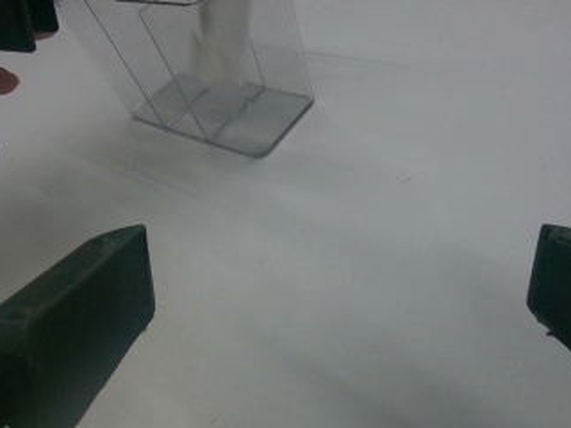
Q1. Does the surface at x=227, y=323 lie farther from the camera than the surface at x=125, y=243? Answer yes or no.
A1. Yes.

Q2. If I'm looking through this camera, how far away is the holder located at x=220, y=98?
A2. 0.200 m or so.

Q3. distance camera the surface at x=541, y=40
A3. I'd estimate 0.228 m.

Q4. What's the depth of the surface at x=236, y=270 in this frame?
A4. Looks like 0.177 m.

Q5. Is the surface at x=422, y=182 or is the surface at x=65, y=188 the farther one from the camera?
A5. My answer is the surface at x=65, y=188.

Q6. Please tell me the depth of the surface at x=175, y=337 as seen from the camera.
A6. 0.163 m from the camera.

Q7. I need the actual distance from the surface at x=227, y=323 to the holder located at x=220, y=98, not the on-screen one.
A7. Somewhere around 0.111 m.

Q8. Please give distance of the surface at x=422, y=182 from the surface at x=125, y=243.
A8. roughly 0.142 m

